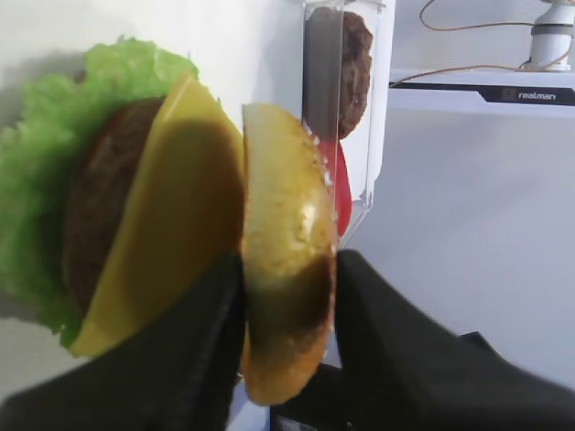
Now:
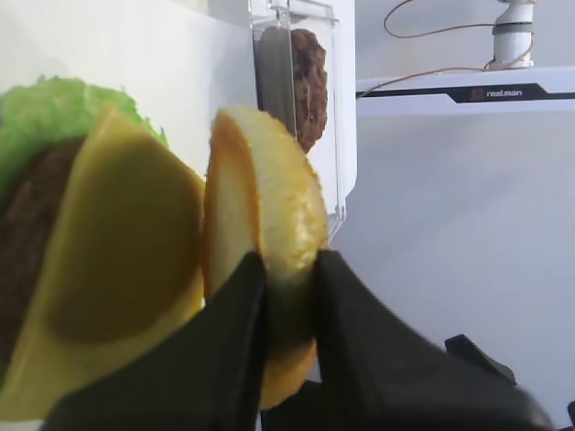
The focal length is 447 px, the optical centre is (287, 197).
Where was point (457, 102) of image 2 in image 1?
[487, 100]
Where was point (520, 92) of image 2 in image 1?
[553, 96]
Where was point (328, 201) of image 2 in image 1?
[353, 189]
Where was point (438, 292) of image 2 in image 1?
[446, 290]
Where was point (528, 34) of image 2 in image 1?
[568, 37]
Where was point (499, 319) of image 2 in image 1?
[506, 323]
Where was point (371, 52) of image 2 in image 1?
[403, 43]
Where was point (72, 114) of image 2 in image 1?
[144, 77]
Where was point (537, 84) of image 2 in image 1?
[571, 89]
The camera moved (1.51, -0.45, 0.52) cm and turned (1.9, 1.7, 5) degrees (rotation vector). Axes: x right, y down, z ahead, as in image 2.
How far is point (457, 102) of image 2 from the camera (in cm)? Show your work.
Match in image 1: (487, 100)
Lens distortion: small
With the camera's turn undone = (487, 100) rotated by (-1.9, -1.7, -5) degrees = (462, 100)
Disparity in x = 462 − 457 = 5 px, too small to triangulate
Depth by eye ≈ 111.6 cm
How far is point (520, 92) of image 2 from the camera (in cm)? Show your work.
Match in image 1: (553, 96)
Lens distortion: small
With the camera's turn undone = (553, 96) rotated by (-1.9, -1.7, -5) degrees = (525, 91)
Disparity in x = 525 − 520 = 5 px, too small to triangulate
Depth by eye ≈ 105.8 cm
